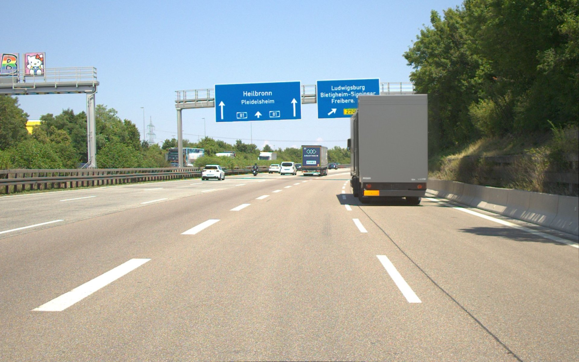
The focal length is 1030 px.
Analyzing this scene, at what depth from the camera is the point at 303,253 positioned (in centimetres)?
1803

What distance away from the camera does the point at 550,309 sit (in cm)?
1127

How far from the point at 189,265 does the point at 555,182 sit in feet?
61.7

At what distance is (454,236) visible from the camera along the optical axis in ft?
74.5

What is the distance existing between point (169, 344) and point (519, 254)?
10.5m

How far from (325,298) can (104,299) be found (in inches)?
101

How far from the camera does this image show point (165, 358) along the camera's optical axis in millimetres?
8221

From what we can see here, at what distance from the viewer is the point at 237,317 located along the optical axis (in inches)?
415

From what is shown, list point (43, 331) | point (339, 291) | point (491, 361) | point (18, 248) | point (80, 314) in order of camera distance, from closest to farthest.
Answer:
point (491, 361)
point (43, 331)
point (80, 314)
point (339, 291)
point (18, 248)

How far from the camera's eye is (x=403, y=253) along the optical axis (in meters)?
18.2

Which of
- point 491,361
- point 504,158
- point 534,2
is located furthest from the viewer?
point 504,158

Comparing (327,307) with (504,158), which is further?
(504,158)

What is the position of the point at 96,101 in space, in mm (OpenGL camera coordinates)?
(-13350, 5276, -72174)

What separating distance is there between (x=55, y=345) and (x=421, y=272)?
750 centimetres

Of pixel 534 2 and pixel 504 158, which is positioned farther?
pixel 504 158

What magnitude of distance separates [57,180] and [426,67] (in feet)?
87.2

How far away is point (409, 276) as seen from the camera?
1462 cm

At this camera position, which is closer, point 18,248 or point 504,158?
point 18,248

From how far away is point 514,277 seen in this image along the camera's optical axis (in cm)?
1456

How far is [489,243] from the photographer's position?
2054 centimetres

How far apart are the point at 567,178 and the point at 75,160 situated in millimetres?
41045

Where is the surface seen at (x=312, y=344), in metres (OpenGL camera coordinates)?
(0.22, -1.44, -8.94)

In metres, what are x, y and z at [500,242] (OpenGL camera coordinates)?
(4.22, -1.30, -20.51)
